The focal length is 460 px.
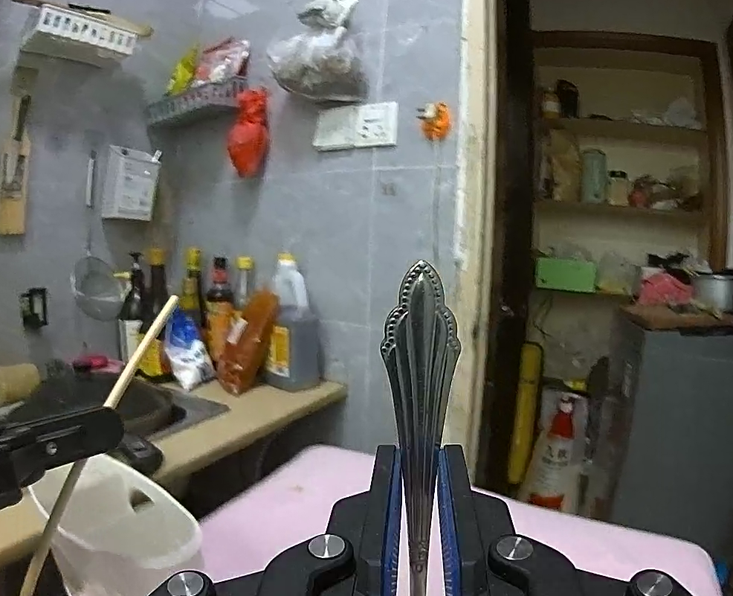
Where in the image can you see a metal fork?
(421, 364)

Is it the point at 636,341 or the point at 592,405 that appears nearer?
the point at 636,341

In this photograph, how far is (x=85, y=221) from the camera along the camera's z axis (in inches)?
34.73

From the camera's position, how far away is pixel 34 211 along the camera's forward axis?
0.762 m

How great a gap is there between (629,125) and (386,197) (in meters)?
1.477

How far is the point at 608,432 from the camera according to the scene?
4.121ft

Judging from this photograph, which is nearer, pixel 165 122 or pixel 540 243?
pixel 165 122

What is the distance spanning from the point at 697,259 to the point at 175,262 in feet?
6.498

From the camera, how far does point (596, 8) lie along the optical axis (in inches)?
62.85

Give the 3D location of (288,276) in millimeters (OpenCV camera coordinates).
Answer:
(-147, -42, 859)

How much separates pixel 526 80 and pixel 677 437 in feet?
4.412

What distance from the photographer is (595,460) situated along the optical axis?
139.2cm

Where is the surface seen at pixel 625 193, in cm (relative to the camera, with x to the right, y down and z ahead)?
(111.8, -48.6, 174.3)

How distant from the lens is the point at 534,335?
195.2cm

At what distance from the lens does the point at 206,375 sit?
0.875 m

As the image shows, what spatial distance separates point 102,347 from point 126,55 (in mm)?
652

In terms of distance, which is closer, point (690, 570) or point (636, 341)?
point (690, 570)

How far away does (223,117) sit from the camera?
39.58 inches
